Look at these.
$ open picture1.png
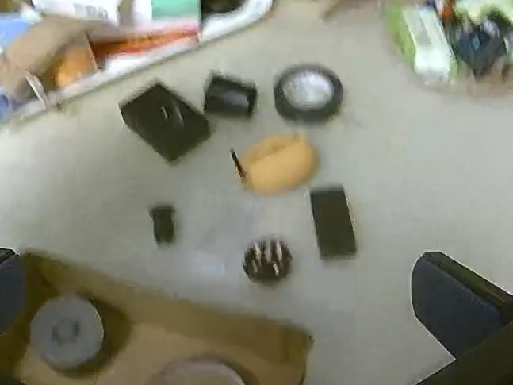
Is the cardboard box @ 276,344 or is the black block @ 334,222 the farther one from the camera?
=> The black block
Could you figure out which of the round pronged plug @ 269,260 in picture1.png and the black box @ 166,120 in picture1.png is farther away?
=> The black box
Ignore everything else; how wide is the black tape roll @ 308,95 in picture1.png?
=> 7.2 cm
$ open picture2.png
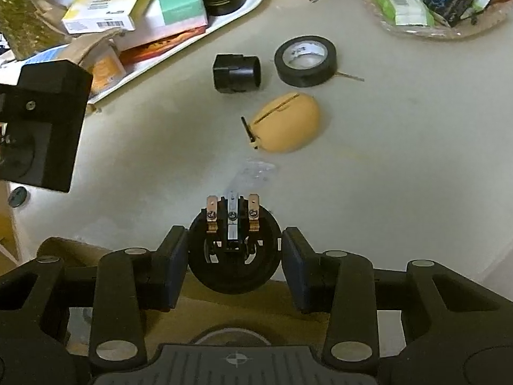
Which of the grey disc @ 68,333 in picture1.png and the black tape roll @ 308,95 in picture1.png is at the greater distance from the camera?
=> The black tape roll
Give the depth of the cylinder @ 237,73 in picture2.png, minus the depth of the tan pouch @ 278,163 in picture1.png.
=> -9.3 cm
